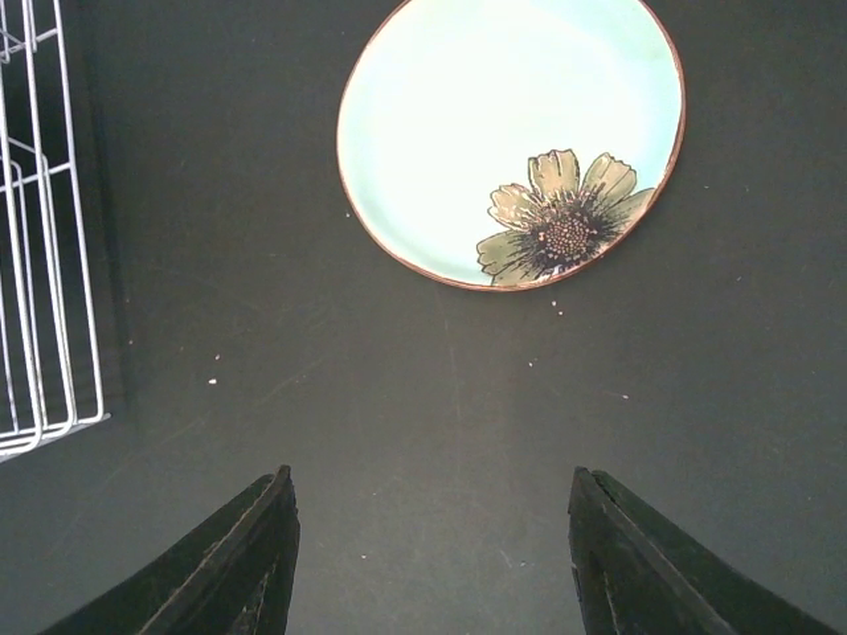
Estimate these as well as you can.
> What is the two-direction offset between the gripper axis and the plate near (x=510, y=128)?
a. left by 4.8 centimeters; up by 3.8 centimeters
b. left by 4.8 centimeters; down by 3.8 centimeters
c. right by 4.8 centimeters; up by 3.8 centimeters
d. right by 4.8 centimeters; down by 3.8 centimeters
c.
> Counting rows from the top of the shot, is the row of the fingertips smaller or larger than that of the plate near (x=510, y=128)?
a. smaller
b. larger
b.
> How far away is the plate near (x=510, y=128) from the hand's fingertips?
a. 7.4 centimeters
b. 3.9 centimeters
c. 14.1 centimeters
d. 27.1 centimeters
d.
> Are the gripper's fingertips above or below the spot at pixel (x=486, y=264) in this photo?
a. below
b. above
a.
